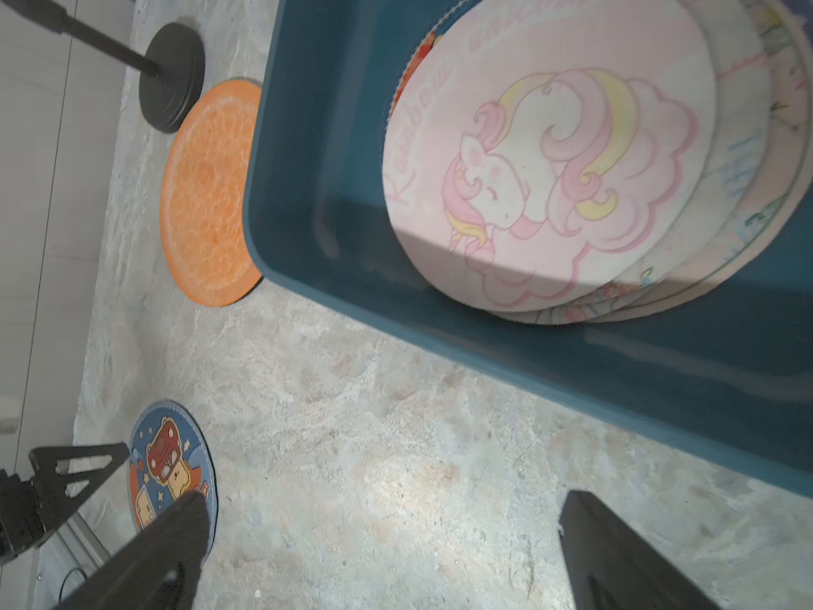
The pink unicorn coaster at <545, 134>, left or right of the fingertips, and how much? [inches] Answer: 3.5 in right
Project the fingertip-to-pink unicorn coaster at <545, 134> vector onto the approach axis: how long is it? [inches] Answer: roughly 6.6 in
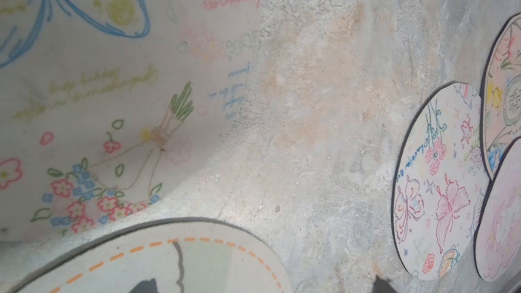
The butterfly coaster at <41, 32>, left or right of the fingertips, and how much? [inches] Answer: 3.1 in left
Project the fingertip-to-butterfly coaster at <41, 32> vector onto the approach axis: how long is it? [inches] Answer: roughly 1.5 in
